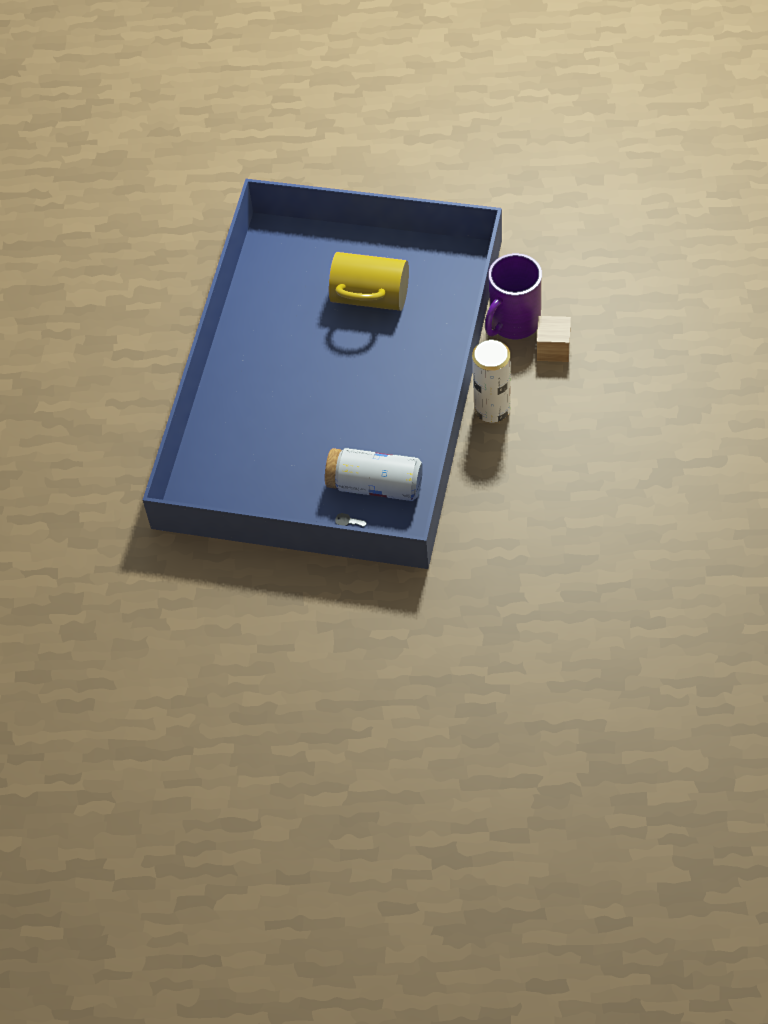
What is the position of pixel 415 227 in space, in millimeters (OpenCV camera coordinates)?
(49, -440, 3034)

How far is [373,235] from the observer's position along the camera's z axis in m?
3.043

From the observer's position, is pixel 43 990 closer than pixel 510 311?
Yes

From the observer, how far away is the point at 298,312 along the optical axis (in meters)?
2.969

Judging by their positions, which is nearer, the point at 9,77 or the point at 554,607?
the point at 554,607

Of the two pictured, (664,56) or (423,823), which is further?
(664,56)

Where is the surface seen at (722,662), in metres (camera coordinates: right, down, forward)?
(0.450, 0.200, 2.608)

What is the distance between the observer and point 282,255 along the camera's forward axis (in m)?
3.032

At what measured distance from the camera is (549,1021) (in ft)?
7.742

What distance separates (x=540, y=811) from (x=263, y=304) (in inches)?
36.46

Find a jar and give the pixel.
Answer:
[374, 473]

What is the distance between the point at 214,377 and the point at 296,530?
33.7cm

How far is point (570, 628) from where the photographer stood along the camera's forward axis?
265.0cm

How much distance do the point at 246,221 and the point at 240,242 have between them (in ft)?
0.133

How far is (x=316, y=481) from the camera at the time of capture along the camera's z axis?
280.0 cm

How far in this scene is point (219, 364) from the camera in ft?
9.594

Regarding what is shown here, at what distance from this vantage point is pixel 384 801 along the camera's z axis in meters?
2.528

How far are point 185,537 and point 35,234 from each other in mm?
633
